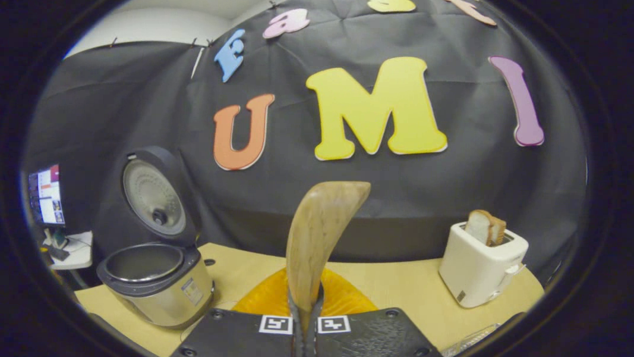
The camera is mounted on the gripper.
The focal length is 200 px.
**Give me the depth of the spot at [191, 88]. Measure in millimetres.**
900 millimetres or so.

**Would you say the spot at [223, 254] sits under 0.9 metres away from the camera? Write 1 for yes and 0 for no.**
1

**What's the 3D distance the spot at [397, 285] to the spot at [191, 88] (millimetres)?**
Straight line: 1439 millimetres.

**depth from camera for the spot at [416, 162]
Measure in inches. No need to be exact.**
19 inches, roughly.

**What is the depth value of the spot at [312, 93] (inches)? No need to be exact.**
Roughly 24 inches from the viewpoint.

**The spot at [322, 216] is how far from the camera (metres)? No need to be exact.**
0.08 metres from the camera.

